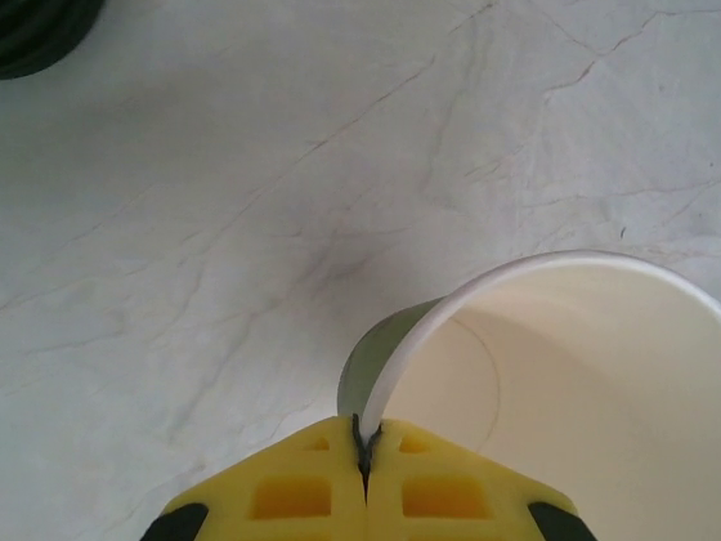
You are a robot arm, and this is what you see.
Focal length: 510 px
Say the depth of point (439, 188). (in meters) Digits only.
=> 0.22
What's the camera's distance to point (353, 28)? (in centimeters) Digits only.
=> 21
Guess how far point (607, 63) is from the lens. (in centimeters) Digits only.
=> 23
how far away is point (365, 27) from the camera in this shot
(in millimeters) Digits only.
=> 211
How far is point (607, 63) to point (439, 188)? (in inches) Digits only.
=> 4
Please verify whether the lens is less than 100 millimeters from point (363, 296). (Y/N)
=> N
